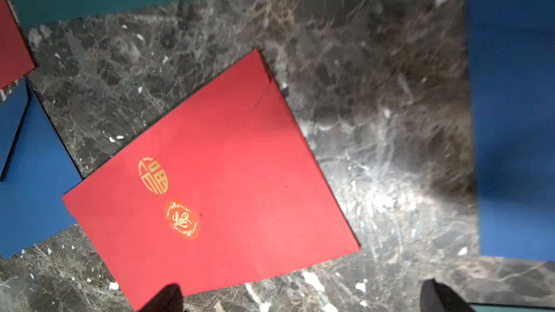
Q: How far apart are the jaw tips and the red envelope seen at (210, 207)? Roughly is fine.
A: 103 mm
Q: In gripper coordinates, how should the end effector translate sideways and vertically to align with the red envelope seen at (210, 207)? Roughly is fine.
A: left 60 mm; down 32 mm
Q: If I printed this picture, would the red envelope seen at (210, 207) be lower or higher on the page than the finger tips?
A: higher
